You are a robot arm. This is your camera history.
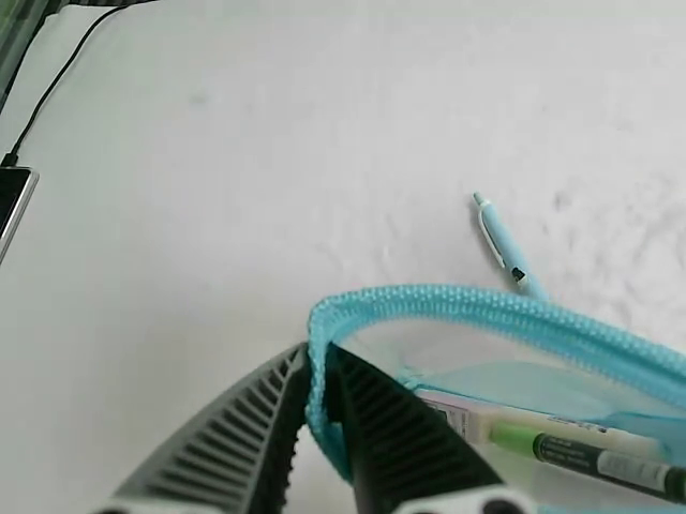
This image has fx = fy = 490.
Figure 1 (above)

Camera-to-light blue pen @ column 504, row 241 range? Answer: Approx. 275 millimeters
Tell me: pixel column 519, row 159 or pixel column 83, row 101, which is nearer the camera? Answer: Pixel column 519, row 159
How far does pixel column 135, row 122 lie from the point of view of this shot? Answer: Approx. 332 millimeters
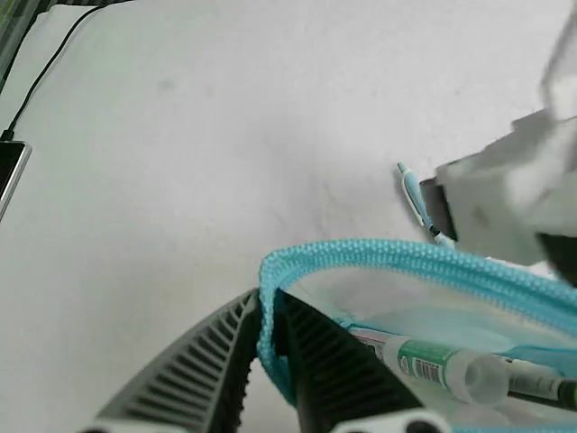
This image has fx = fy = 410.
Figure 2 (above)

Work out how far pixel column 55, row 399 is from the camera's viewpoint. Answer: Approx. 297 millimeters
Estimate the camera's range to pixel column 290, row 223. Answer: Approx. 292 millimeters
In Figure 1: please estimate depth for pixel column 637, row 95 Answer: Approx. 283 millimeters
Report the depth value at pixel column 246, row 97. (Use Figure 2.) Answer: Approx. 315 millimeters
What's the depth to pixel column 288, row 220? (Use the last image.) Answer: Approx. 293 millimeters
